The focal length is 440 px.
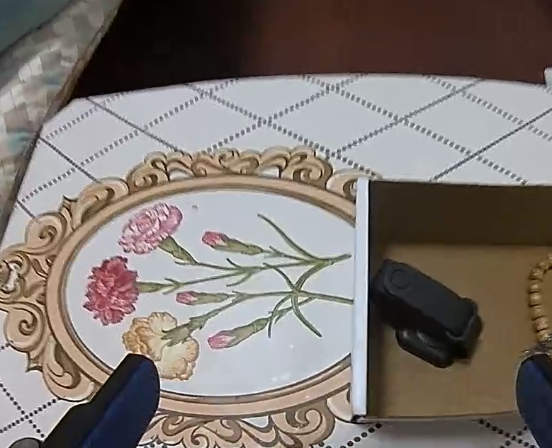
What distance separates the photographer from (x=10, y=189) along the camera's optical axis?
0.370m

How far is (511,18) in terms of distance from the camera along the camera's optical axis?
102.6 cm

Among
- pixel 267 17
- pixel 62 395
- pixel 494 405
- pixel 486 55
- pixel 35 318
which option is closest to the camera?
pixel 494 405

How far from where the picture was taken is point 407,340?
0.769ft

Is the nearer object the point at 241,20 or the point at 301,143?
the point at 301,143

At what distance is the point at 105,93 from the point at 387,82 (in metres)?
0.901

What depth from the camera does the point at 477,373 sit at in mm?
228

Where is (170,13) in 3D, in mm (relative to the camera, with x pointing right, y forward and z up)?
(-331, 1168, 622)

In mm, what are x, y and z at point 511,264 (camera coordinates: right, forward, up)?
(154, 255, -27)

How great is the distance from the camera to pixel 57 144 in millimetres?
360

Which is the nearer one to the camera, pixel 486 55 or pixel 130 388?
pixel 130 388

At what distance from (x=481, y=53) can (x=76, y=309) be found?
106.8 centimetres

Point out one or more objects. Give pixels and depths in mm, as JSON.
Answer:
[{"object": "black case", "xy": [424, 305], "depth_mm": 201}, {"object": "table", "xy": [261, 117], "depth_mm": 341}]

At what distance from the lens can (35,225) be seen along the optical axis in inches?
12.63

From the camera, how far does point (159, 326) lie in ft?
0.886

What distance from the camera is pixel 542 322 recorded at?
228mm

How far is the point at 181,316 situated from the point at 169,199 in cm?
9.0

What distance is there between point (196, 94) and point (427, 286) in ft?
0.846
